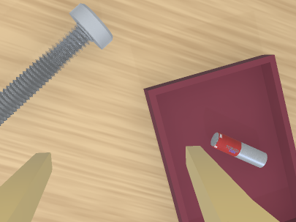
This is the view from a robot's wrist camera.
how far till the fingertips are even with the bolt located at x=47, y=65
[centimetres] 12.0 cm along the approach axis.
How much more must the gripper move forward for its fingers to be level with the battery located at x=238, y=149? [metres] Looks like 0.139 m.
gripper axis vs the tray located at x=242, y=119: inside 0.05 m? No.
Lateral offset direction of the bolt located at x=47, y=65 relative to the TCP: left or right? Left for the bolt located at x=47, y=65.
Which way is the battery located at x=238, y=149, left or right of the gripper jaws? I'm going with right.
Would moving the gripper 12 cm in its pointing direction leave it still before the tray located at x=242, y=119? Yes.
